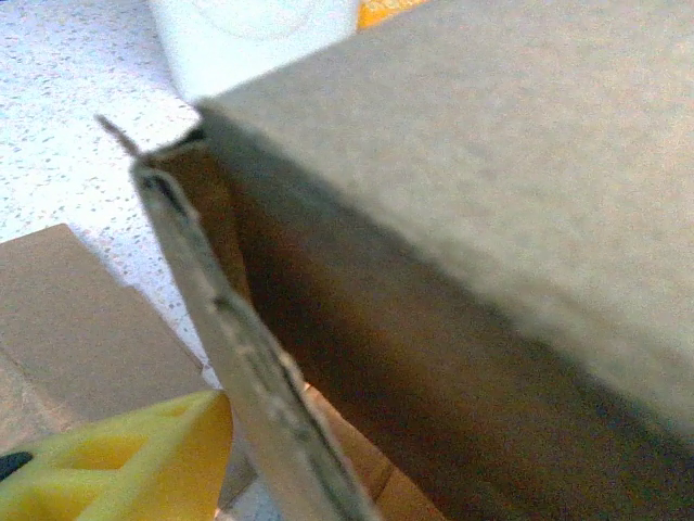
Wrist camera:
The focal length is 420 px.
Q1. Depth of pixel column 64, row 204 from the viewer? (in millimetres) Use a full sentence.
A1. Looking through the camera, pixel column 64, row 204 is about 225 mm away.

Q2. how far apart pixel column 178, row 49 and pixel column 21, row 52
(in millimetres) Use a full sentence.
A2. A straight line from pixel column 178, row 49 to pixel column 21, row 52 would be 142 mm long.

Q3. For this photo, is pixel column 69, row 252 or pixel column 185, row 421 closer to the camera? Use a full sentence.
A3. Of pixel column 69, row 252 and pixel column 185, row 421, the shallower in depth is pixel column 185, row 421.

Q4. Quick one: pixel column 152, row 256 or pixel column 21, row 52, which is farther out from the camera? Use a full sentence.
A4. Between pixel column 152, row 256 and pixel column 21, row 52, the one that lies farther from the camera is pixel column 21, row 52.

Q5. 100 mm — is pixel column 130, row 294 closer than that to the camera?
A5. nope

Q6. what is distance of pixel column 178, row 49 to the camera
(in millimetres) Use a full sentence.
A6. Along the camera's viewing axis, pixel column 178, row 49 is 247 mm out.

